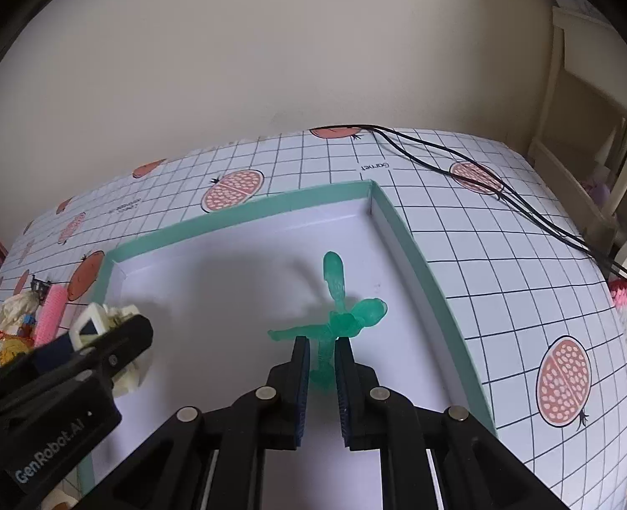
| the spot at pixel (371,231) or the spot at pixel (385,434) farther away | the spot at pixel (371,231) |
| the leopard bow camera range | not visible |
| green figurine (x, y) | (339,316) |
| the spot at pixel (394,424) camera range | 57 millimeters |
